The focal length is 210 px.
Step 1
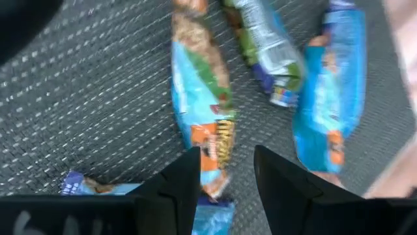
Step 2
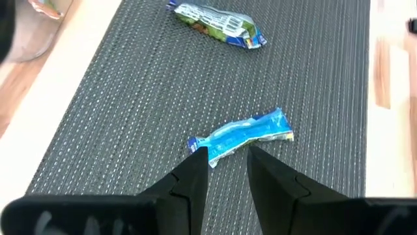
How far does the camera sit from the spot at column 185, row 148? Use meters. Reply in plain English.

It's roughly 0.233 m from the lens.

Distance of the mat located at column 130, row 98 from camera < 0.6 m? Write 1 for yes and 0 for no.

1

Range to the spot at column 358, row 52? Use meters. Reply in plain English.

It's about 0.314 m away.

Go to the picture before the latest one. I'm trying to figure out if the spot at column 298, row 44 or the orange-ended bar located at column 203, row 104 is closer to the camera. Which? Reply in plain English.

The orange-ended bar located at column 203, row 104 is closer.

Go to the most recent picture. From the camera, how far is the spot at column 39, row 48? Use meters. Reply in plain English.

The spot at column 39, row 48 sits about 0.235 m away.

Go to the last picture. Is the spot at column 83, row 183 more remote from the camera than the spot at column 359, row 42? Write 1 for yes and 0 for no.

0

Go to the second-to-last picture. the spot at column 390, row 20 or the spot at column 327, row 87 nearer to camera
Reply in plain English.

The spot at column 327, row 87.

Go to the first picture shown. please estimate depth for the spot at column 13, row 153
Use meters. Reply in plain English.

It's roughly 0.117 m from the lens.

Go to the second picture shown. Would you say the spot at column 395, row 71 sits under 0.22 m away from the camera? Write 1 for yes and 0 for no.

0

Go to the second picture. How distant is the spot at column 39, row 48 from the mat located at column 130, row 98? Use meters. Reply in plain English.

That's roughly 0.116 m.

